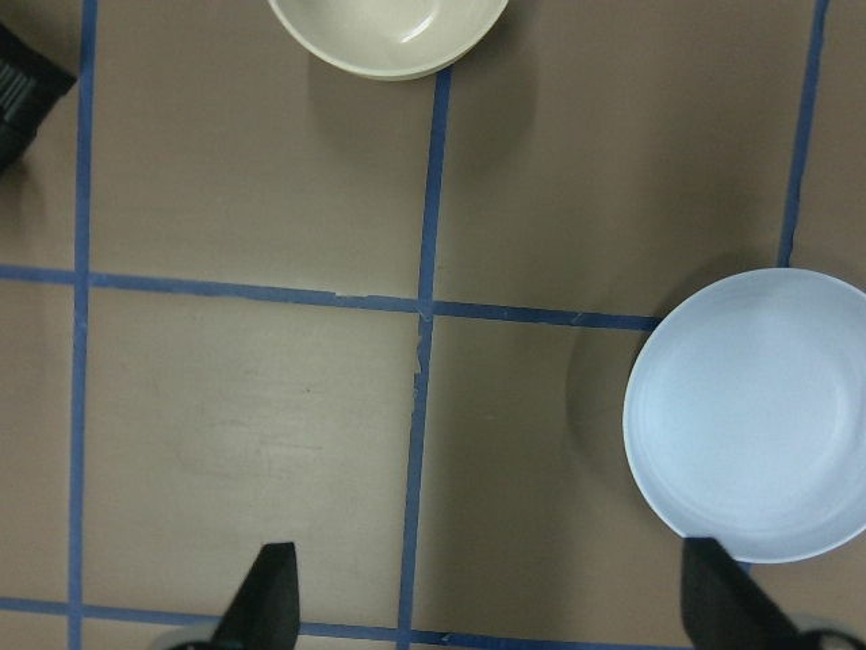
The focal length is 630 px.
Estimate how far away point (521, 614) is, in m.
0.456
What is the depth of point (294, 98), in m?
0.422
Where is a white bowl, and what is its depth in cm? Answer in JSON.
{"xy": [744, 419], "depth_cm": 43.9}
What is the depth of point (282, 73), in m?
0.420
